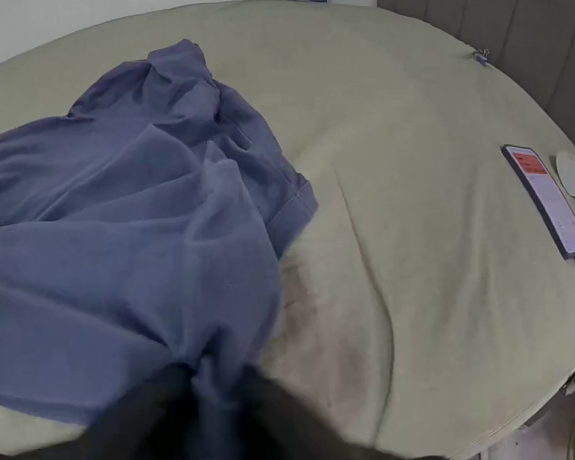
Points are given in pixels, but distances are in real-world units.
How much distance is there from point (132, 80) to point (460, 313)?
373mm

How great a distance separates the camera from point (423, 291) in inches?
6.84

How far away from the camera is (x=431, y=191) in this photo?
22.8cm

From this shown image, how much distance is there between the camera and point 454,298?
17.3cm

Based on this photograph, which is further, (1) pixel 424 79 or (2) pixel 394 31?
(2) pixel 394 31

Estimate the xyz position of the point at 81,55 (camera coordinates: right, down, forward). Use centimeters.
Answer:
(-40.3, -38.3, 41.3)

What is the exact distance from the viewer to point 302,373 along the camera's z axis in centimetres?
13.9

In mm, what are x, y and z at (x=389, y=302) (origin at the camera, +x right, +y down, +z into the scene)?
(64, 43, 167)

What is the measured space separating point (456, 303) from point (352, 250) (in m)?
0.083

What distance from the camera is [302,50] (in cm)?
38.6

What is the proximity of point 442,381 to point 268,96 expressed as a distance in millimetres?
292

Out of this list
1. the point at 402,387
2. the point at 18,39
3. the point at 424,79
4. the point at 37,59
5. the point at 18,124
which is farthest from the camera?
the point at 18,39

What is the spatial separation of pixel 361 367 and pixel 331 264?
64mm

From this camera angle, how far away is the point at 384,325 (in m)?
0.158

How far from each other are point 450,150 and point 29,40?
4.458ft

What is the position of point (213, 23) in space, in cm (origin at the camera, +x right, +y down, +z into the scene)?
(-13.1, -45.5, 50.6)

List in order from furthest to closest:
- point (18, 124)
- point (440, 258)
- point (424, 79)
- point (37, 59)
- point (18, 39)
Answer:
point (18, 39)
point (37, 59)
point (424, 79)
point (18, 124)
point (440, 258)

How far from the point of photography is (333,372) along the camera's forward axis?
0.462 feet

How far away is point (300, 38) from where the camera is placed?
427 mm

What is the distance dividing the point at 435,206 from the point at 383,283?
0.091 meters

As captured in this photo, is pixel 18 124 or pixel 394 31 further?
pixel 394 31

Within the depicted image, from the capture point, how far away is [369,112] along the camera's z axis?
0.933 ft

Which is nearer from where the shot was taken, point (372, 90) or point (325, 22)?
point (372, 90)
